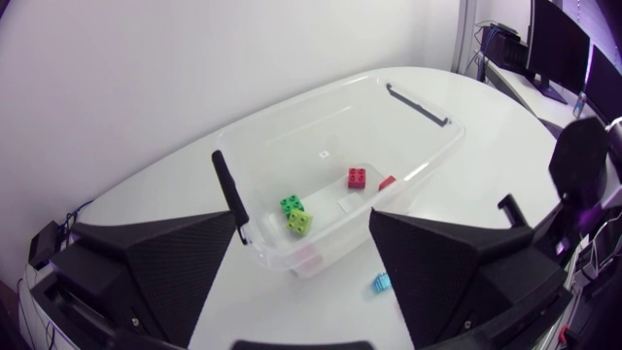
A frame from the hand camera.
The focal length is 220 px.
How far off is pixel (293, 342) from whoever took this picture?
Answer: The camera is separated from pixel (293, 342) by 22.2 centimetres.
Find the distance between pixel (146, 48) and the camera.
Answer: The z-distance from the camera to pixel (146, 48) is 36.4 centimetres.
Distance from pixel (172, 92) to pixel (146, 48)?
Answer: Pixel (146, 48) and pixel (172, 92) sit about 14.1 centimetres from each other.
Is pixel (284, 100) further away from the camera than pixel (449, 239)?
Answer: yes
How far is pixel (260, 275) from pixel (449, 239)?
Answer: The vector from pixel (260, 275) to pixel (449, 239) has a length of 31.4 centimetres.
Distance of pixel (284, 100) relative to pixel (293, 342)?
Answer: The direct distance between pixel (293, 342) and pixel (284, 100) works out to 62.6 centimetres.
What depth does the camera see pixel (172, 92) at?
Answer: The estimated depth of pixel (172, 92) from the camera is 47.1 centimetres.
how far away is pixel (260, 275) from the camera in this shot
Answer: Along the camera's viewing axis, pixel (260, 275) is 30.1 centimetres out.
